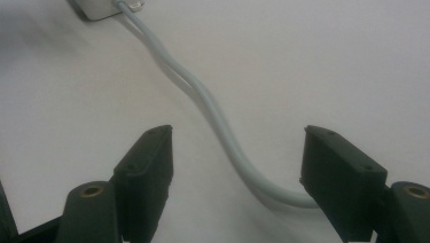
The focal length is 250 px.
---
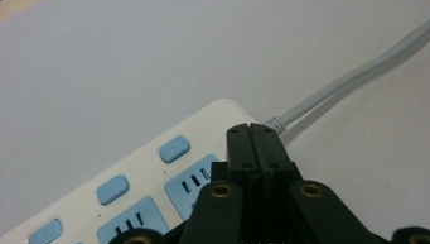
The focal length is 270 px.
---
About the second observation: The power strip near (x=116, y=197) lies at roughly 0.159 m from the camera.
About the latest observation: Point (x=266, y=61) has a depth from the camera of 0.239 m.
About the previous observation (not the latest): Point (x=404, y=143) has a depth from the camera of 0.177 m.
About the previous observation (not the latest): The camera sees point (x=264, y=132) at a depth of 0.191 m.
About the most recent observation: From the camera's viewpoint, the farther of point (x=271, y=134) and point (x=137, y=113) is point (x=137, y=113).
